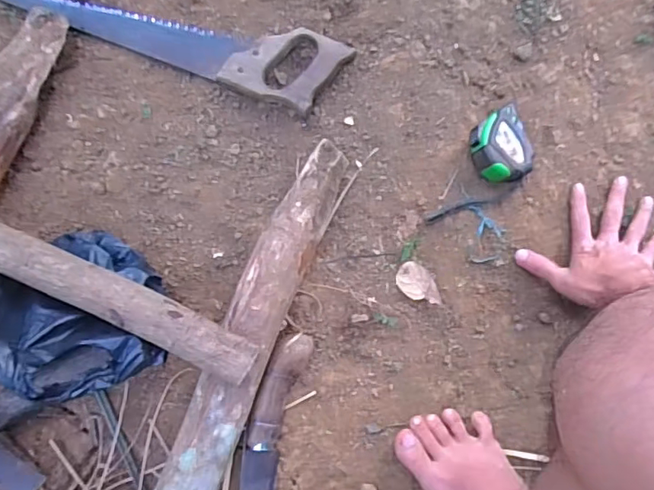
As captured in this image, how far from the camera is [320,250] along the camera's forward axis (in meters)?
0.625

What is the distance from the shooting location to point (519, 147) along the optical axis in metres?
0.601

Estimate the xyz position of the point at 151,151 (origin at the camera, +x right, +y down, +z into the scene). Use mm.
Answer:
(-200, -107, 630)

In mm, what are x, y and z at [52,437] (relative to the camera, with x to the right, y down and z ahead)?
(-305, 215, 603)

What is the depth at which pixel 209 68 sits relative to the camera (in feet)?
2.078

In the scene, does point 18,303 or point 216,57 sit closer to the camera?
point 18,303

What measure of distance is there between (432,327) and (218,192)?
292 mm

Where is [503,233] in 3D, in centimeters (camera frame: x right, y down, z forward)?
(20.7, -1.2, 61.9)

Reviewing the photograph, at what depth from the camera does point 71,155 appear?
0.632 meters

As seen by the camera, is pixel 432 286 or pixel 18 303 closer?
pixel 18 303

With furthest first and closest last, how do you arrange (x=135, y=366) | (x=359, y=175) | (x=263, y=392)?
(x=359, y=175) → (x=263, y=392) → (x=135, y=366)

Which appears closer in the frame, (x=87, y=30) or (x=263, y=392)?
(x=263, y=392)

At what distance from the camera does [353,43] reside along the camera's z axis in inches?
25.87

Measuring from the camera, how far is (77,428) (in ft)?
1.998

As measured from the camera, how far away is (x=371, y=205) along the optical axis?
63.0cm

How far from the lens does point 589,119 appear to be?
651 mm

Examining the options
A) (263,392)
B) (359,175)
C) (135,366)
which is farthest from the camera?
(359,175)

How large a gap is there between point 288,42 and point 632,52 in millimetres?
421

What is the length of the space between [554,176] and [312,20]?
0.346 metres

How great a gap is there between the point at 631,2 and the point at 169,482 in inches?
30.28

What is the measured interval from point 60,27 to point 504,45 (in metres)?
0.509

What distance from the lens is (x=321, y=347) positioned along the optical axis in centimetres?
61.3

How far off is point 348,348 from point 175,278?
0.703ft
